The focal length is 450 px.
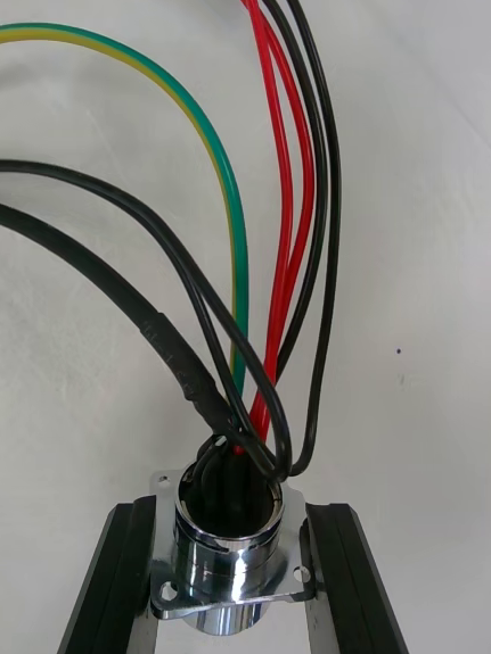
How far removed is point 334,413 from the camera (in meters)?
0.15

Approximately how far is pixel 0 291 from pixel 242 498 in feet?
0.28

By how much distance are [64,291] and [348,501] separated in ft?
0.39

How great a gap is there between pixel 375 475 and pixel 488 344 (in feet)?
0.22

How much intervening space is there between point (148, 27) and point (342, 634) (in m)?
0.15

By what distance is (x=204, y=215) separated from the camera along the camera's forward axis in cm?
13.5

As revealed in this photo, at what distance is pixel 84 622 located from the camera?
0.07 m

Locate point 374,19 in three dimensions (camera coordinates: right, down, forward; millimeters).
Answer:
(42, -101, 142)

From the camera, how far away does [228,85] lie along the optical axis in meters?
0.13

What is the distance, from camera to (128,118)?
0.12m

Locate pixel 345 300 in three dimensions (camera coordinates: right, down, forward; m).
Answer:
(0.034, -0.009, 0.151)

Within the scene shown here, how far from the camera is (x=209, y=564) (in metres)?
0.09

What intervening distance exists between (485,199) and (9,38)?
16.0 cm

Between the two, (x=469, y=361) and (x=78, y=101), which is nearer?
(x=78, y=101)

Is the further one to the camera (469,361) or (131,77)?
(469,361)

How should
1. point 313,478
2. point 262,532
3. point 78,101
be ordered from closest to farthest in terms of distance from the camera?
point 262,532 → point 78,101 → point 313,478

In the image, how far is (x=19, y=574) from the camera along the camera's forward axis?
0.13 metres

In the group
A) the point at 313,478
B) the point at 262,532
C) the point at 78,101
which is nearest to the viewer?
the point at 262,532

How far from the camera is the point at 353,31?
0.14 metres

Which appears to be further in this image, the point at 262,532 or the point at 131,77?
the point at 131,77

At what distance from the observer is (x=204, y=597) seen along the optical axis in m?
0.09

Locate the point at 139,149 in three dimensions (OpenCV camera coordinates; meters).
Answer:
(-0.031, -0.051, 0.127)

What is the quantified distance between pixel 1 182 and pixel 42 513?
0.10 meters
